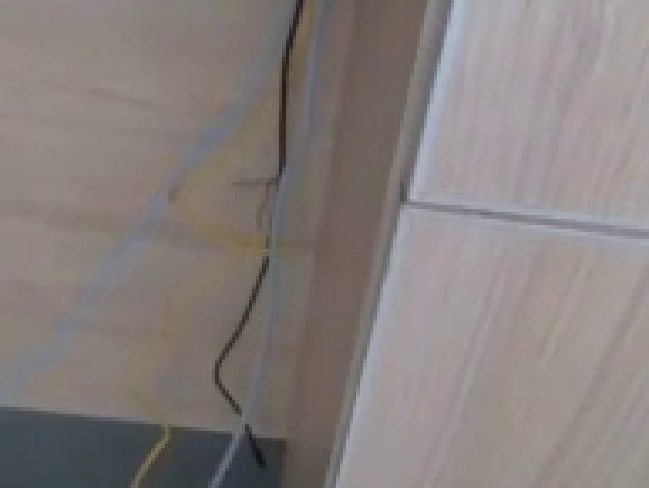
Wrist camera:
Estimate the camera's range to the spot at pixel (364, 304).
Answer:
around 458 millimetres
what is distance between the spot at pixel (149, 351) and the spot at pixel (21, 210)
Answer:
around 216 millimetres
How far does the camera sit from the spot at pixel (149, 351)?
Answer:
around 1200 millimetres
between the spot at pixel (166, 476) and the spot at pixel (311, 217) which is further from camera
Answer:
the spot at pixel (166, 476)
